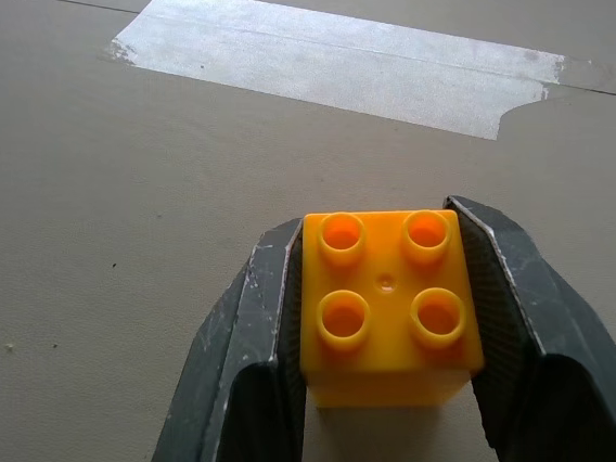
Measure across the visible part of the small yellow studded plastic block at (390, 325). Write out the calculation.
Physical size: about 4.2 cm
Opposite edges: (388, 212), (393, 406)
Size in the image = sqrt((393 - 388)^2 + (406 - 212)^2) = 194 px
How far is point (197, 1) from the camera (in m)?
0.209
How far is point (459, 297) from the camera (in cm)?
8.1
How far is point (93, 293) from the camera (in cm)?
11.5
